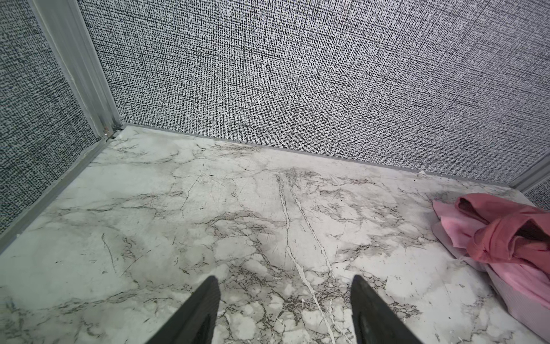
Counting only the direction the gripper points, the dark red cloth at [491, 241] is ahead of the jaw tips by 17.1 cm.
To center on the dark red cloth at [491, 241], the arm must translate right.
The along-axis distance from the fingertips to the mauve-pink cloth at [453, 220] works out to 23.5 cm.
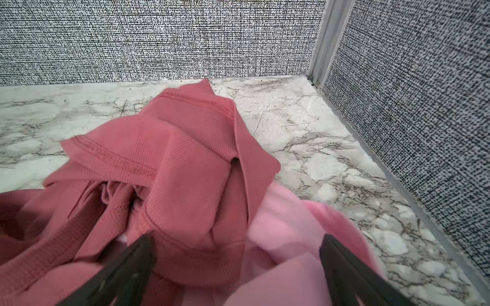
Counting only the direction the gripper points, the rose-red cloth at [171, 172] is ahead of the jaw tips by 2.6 cm.
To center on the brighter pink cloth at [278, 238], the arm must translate right.
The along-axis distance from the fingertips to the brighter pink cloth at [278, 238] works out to 1.6 cm.
